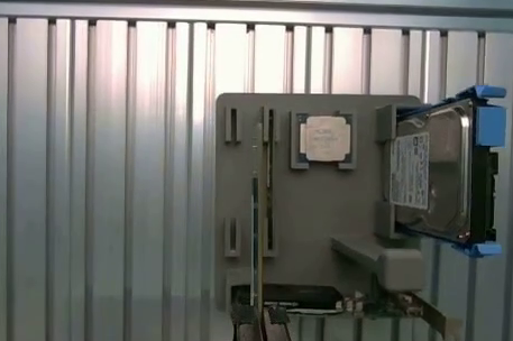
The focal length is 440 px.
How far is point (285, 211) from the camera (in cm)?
44.2
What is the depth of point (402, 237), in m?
0.41
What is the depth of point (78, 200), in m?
0.45
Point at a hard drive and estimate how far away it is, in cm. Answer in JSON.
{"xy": [443, 164], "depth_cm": 32.6}
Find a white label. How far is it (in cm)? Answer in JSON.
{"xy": [409, 150], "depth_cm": 38.1}
